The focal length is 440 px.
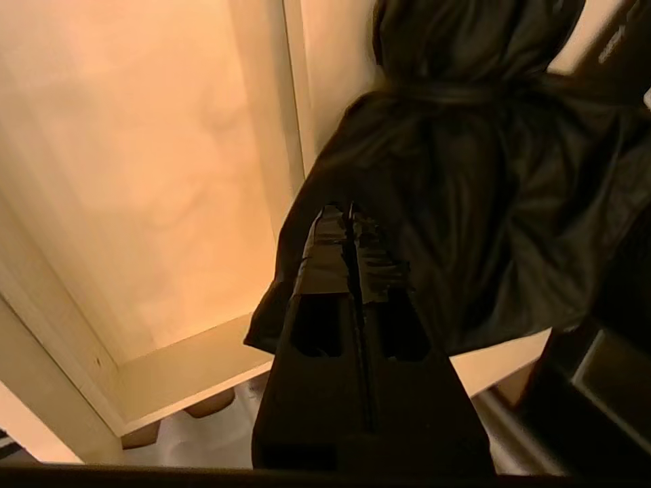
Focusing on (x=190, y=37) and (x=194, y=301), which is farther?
(x=194, y=301)

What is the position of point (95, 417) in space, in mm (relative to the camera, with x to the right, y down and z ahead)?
(-198, 150, 365)

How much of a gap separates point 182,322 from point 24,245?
0.519 ft

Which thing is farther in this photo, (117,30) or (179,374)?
(179,374)

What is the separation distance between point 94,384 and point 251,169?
22.3 centimetres

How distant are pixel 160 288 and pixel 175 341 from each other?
0.074 m

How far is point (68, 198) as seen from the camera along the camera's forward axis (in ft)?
1.012

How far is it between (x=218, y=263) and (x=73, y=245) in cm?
11.9

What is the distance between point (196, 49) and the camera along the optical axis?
11.16 inches

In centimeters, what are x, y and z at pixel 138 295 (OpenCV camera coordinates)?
(-16.6, 4.6, 38.0)

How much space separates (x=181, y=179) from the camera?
334 mm

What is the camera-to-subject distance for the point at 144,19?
0.263 m

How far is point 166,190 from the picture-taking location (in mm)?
334

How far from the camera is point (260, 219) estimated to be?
1.265 feet

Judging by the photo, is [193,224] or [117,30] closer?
[117,30]

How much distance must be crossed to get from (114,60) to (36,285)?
16.9 centimetres

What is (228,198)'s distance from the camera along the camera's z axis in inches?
14.16

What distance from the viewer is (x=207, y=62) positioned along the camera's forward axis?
0.291 meters

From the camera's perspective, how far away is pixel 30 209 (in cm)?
30.2

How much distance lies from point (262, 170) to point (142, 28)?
0.133 m

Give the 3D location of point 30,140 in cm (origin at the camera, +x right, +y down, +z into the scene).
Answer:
(-19.5, -6.8, 27.8)
